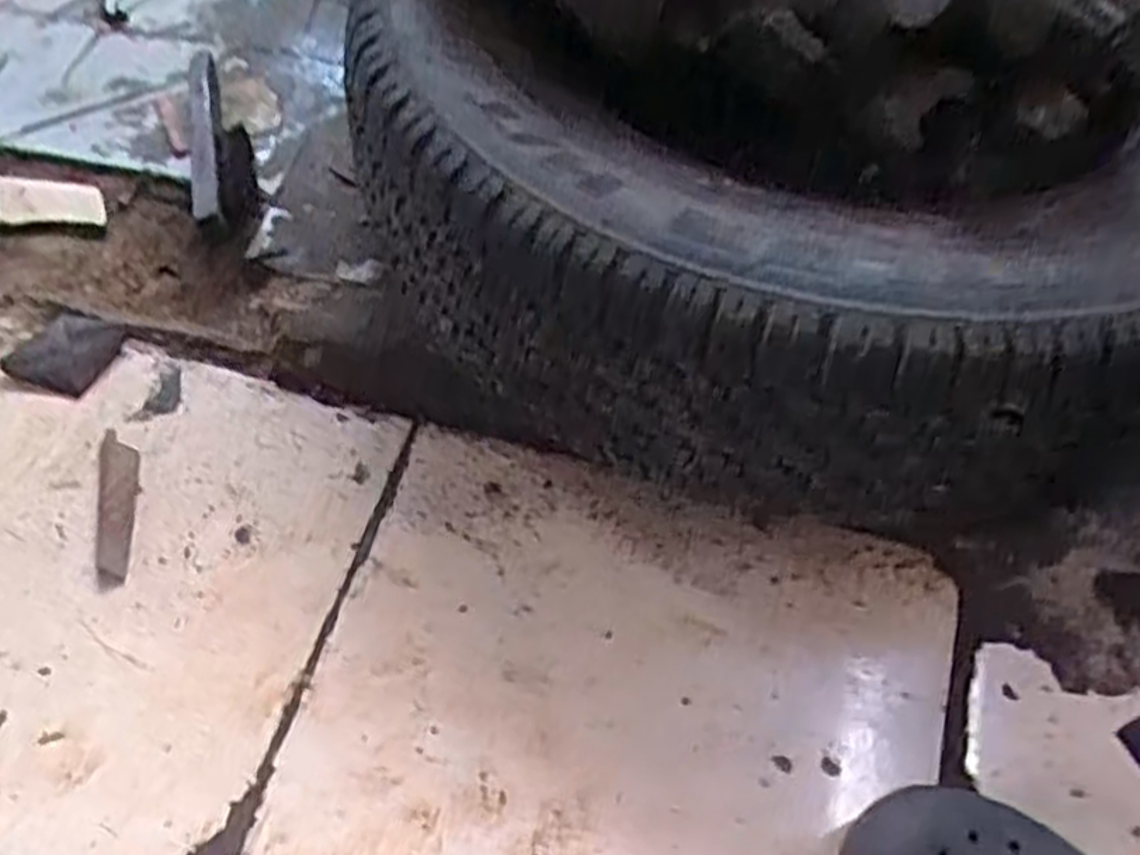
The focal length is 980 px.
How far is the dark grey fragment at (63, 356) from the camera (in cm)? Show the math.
Endpoints: (2, 356), (119, 355)
True size ≈ 9.3 cm
Size in pixels = √((119 − 2)² + (356 − 355)²) = 117 px
Depth = focal length × true size ÷ size in pixels = 980 × 9.3 ÷ 117 = 77.9 cm
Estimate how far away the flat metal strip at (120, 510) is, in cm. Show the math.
Endpoints: (112, 429), (106, 589)
True size ≈ 11.7 cm
Size in pixels = √((112 − 106)² + (589 − 429)²) = 160 px
Depth = focal length × true size ÷ size in pixels = 980 × 11.7 ÷ 160 = 71.7 cm
